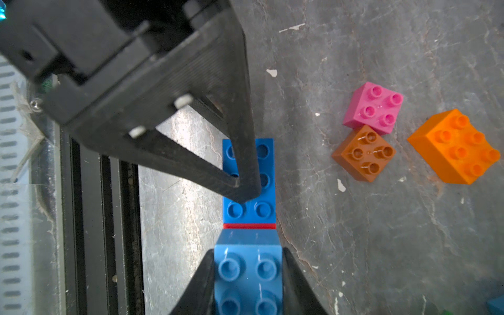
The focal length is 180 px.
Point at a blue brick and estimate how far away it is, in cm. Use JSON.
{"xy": [247, 251], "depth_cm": 8.1}
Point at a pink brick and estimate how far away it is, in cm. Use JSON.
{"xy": [375, 104], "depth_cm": 14.3}
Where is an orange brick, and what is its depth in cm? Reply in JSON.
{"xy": [449, 142], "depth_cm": 13.9}
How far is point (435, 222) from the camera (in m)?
0.154
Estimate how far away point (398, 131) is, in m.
0.160
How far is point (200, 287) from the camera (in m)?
0.068
